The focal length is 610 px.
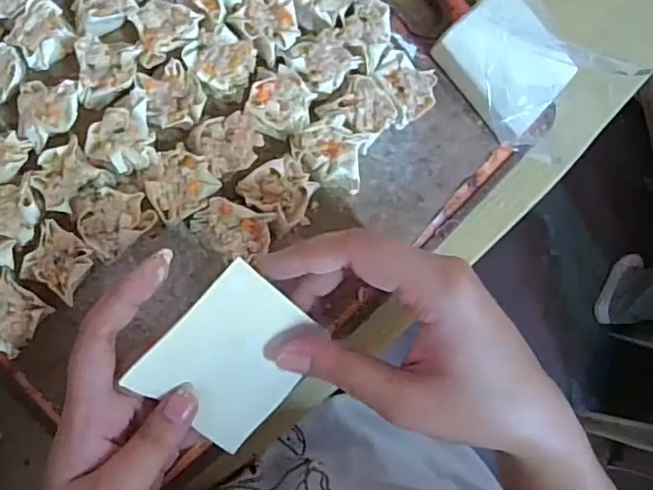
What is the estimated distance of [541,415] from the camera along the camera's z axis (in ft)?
0.848

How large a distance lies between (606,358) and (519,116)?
5.117 feet

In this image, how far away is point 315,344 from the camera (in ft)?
0.849

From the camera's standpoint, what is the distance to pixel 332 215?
0.341 meters

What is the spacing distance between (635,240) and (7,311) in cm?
177.1

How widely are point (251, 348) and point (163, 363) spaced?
0.040m

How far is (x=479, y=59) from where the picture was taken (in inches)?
13.59

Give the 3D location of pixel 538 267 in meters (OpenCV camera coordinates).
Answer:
(0.596, 0.057, 1.616)

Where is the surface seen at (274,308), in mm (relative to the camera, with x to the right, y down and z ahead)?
(-23, 28, 263)

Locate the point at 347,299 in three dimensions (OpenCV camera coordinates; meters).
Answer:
(0.012, 0.030, 0.335)

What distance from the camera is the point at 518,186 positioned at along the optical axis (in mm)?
385

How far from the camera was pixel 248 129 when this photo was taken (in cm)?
30.8

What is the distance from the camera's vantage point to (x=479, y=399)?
244mm

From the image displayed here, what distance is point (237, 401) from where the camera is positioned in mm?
276

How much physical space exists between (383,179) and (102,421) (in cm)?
20.6

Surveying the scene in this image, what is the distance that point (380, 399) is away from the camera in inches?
9.79
